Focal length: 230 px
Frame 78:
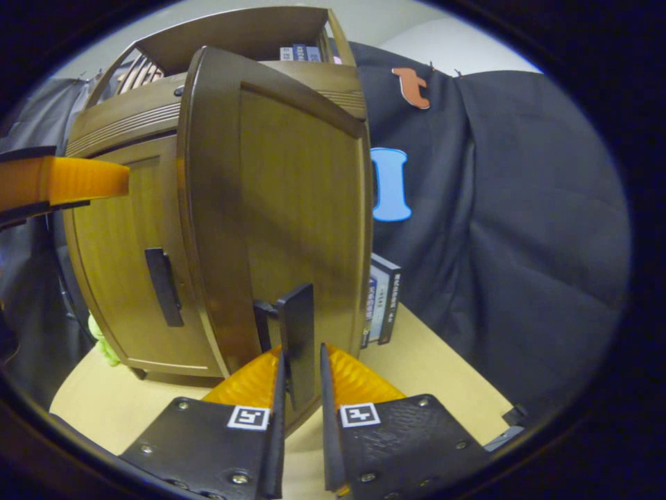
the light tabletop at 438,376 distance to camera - 0.39 meters
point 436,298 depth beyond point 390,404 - 0.81 meters
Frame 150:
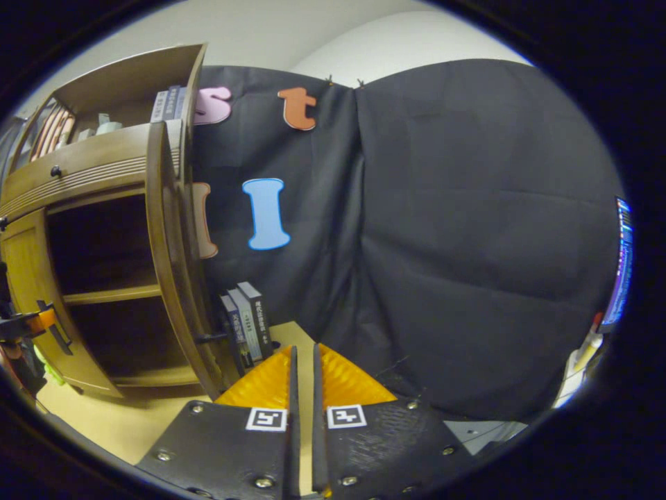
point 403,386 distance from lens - 0.81 meters
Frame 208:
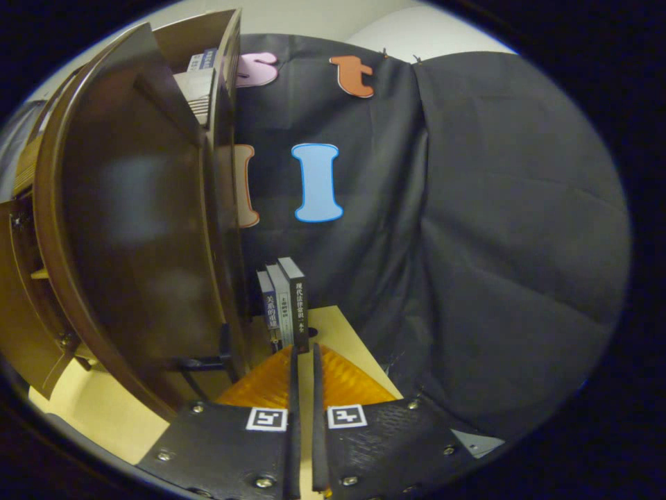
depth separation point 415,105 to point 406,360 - 0.17 meters
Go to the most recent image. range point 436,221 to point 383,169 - 0.27 meters
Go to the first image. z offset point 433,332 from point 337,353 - 0.46 meters
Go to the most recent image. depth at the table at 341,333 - 0.61 meters
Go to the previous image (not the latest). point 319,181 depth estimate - 0.85 meters
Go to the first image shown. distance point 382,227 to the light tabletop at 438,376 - 0.54 meters
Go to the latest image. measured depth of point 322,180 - 0.67 meters
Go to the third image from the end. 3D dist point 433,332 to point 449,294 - 0.37 meters
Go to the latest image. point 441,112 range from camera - 0.62 meters
